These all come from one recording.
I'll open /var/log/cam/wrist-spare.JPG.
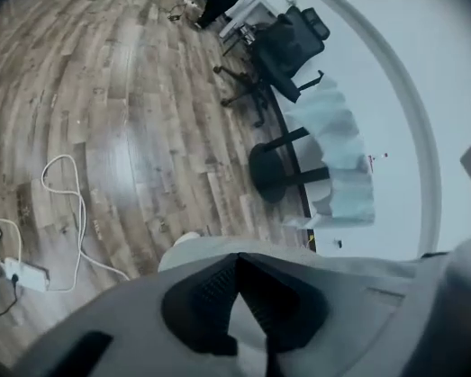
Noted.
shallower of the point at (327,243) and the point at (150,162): point at (150,162)
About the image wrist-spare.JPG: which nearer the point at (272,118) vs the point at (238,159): point at (238,159)
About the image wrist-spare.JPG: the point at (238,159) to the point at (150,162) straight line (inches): 23.9
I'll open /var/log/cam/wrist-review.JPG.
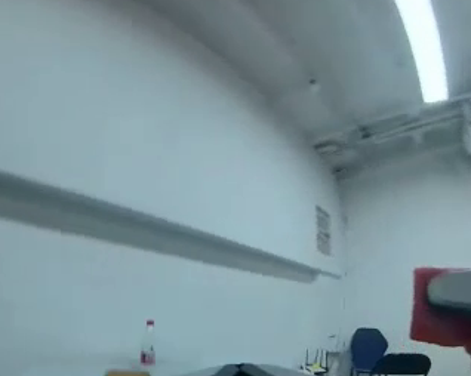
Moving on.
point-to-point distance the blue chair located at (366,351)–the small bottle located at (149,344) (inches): 87.5
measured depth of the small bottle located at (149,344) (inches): 30.2
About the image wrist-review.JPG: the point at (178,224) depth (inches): 47.0
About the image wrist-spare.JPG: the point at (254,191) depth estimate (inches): 41.6
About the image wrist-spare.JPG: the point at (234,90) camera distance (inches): 46.0
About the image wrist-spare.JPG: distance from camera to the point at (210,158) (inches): 33.5
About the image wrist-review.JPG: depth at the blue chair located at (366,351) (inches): 66.5
